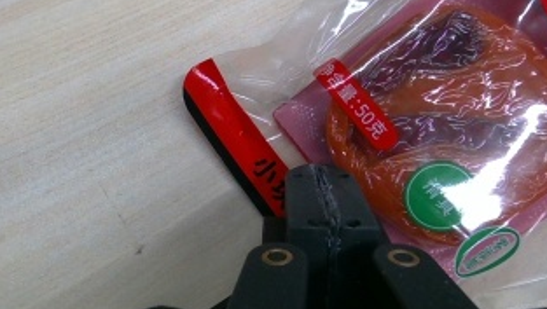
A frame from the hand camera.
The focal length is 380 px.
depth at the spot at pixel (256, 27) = 0.13 m
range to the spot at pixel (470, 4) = 0.11 m
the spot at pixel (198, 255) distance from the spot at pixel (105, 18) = 0.08 m
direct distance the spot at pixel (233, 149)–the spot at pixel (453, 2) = 0.08 m
